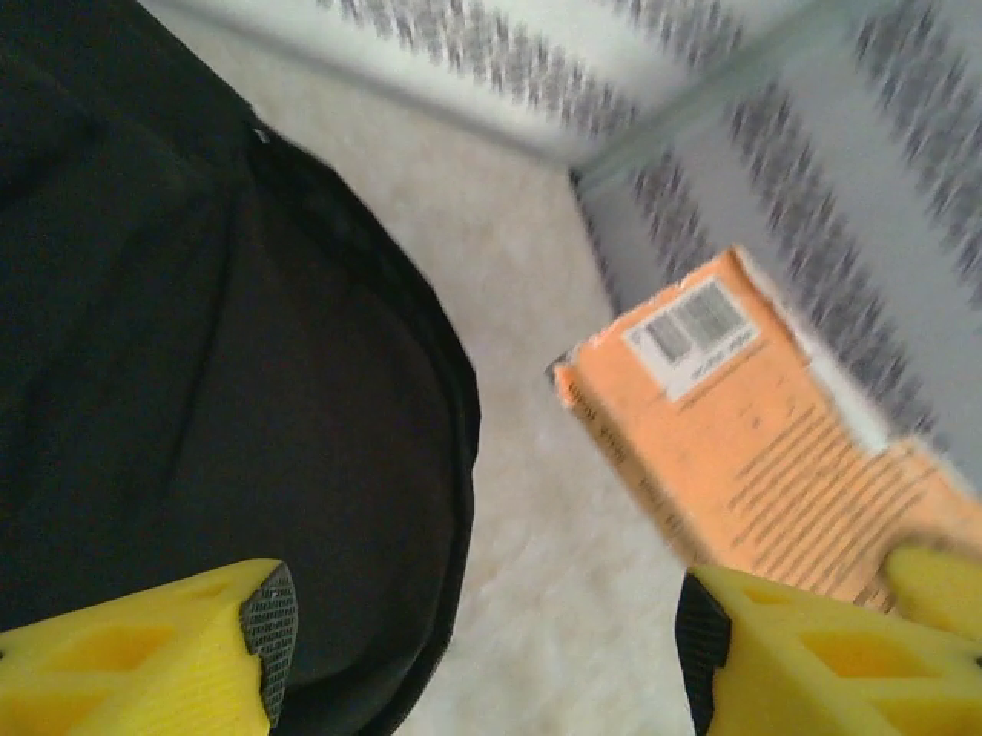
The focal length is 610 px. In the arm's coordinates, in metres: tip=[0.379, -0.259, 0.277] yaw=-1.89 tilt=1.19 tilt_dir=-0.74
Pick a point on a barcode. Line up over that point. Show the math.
Barcode: pixel (694, 322)
Where the gripper would land: (37, 685)
Error right in the image ≈ 0.120 m
Error up in the image ≈ 0.120 m
Image right, in the arm's axes = (cos(yaw), sin(yaw)) = (cos(-1.89), sin(-1.89)) = (-0.314, -0.949)
Image up, in the arm's axes = (-sin(yaw), cos(yaw)) = (0.949, -0.314)
Move = error right * image right + error up * image up = 0.120 * (-0.314, -0.949) + 0.120 * (0.949, -0.314) = (0.076, -0.152) m
Goal = tip + move = (0.379, -0.259) + (0.076, -0.152) = (0.455, -0.411) m
Length of the move = sqrt(0.076^2 + (-0.152)^2) = 0.170 m
Already lined up (within 0.02 m)? 0.170 >= 0.02, so no
